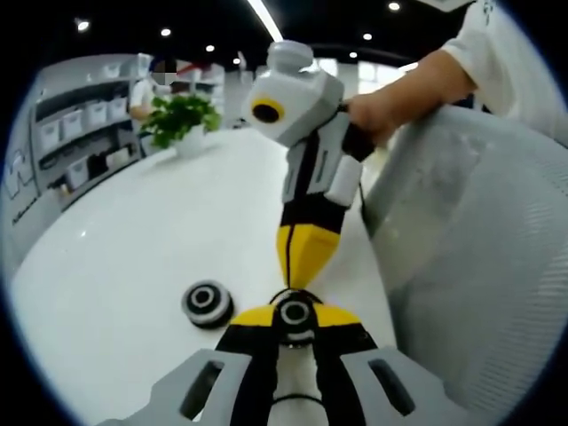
- How much distance separates the camera from point (x=259, y=134)?
a. 1.75 m b. 1.07 m c. 0.66 m d. 0.41 m
- b
- For this image, determine the depth of the metal wheel @ (x=295, y=313).
a. 0.36 m b. 0.12 m c. 0.07 m d. 0.21 m
- b
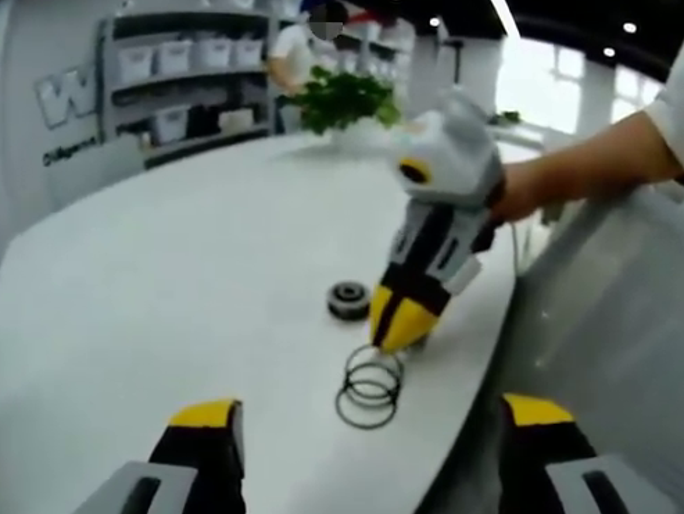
- How much distance separates the camera from point (x=483, y=196)?
a. 0.19 m b. 0.12 m c. 0.31 m
- a
- For this image, determine the depth of the table @ (x=160, y=285).
a. 0.16 m b. 0.32 m
- b
